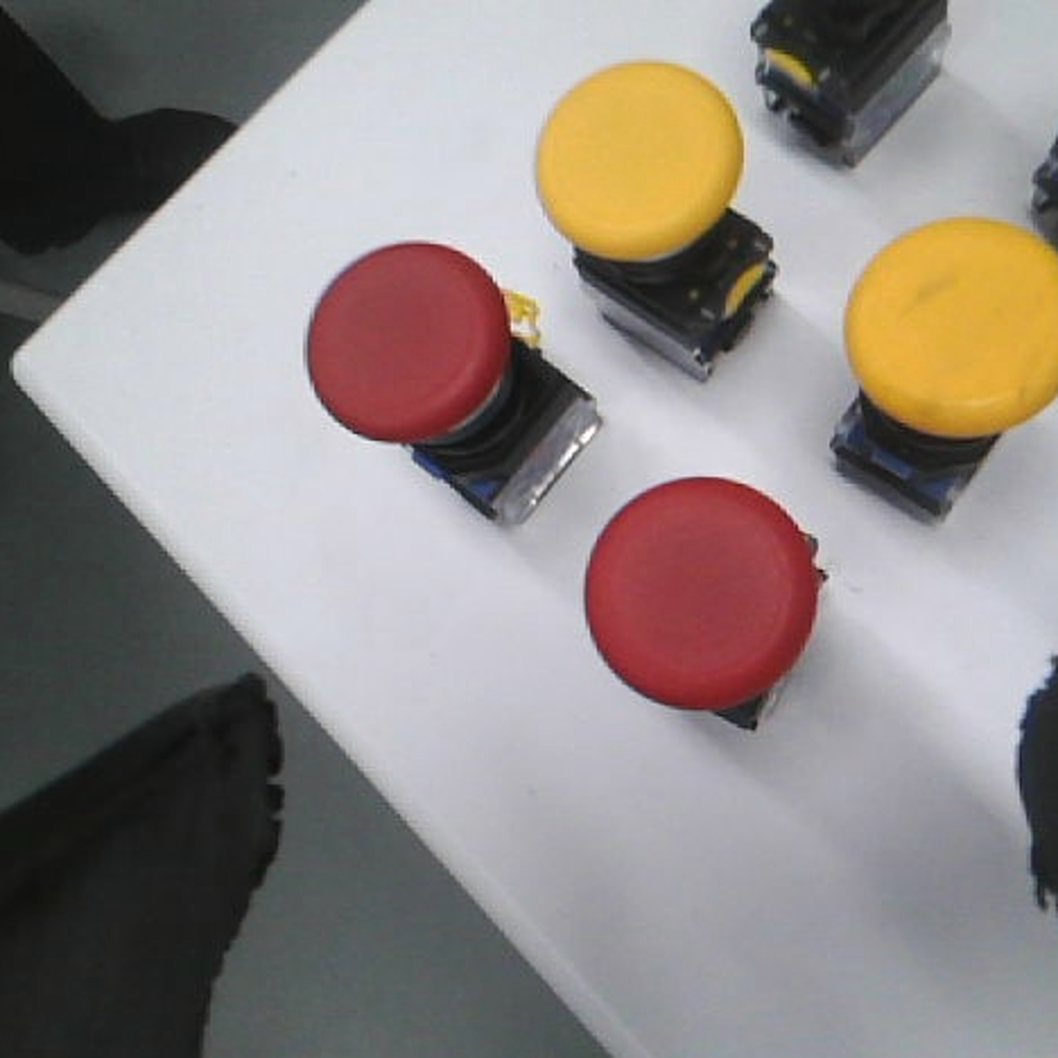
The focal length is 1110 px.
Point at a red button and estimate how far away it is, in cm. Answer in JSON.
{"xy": [704, 577], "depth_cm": 17.9}
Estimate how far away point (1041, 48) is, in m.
0.268
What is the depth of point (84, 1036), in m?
0.074
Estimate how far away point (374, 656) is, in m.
0.262
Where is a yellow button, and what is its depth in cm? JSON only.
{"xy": [638, 148], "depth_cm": 19.7}
